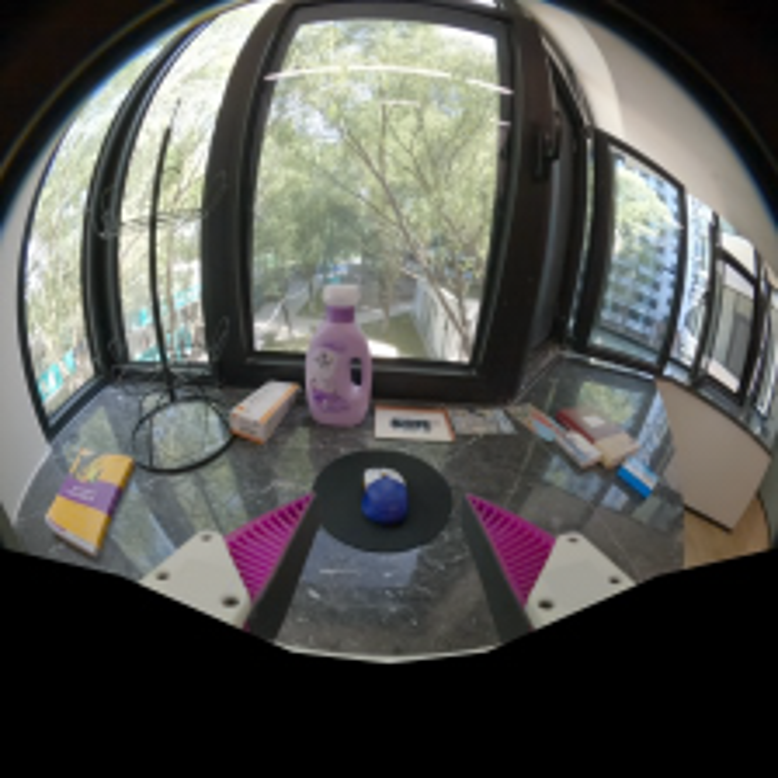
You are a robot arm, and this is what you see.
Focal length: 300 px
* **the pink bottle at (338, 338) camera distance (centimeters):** 53
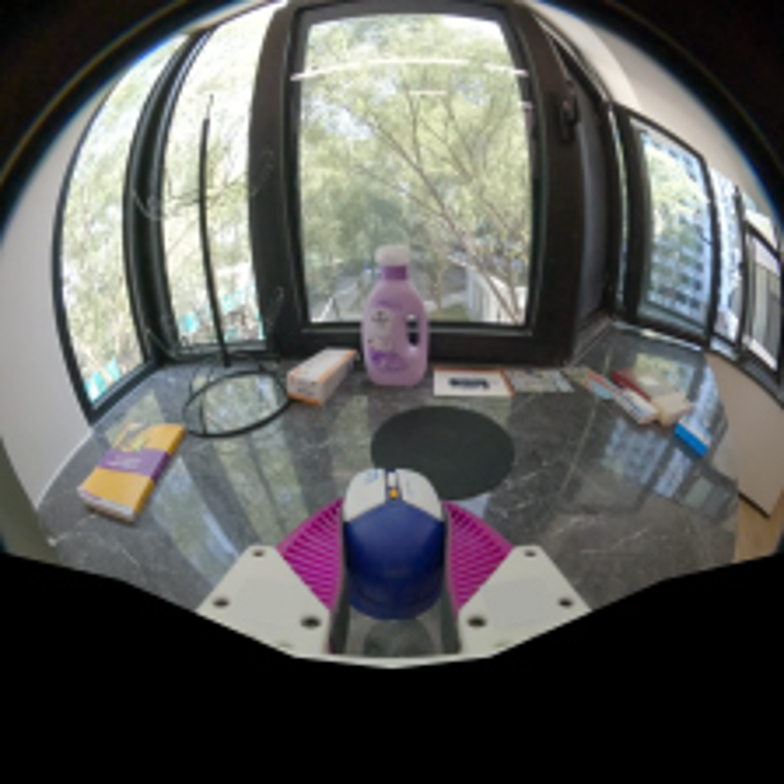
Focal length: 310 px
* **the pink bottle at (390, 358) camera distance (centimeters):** 59
